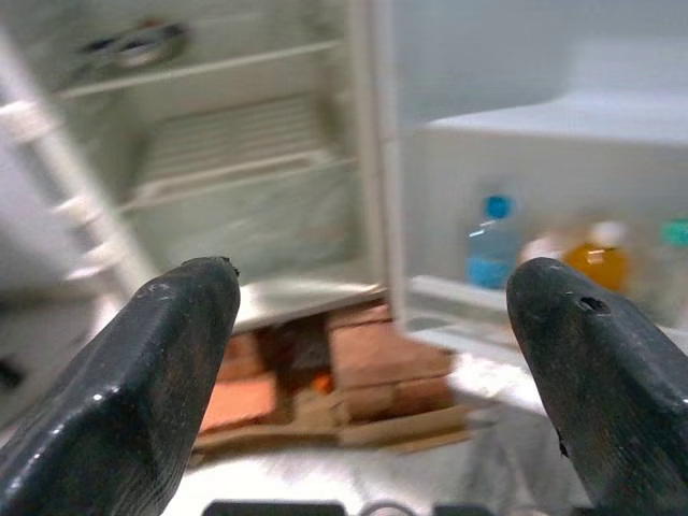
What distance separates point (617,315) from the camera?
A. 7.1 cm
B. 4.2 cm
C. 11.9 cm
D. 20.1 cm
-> A. 7.1 cm
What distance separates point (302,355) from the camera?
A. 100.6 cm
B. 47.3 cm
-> A. 100.6 cm
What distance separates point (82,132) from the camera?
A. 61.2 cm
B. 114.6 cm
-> A. 61.2 cm
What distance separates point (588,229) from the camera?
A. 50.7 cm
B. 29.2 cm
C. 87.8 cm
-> A. 50.7 cm
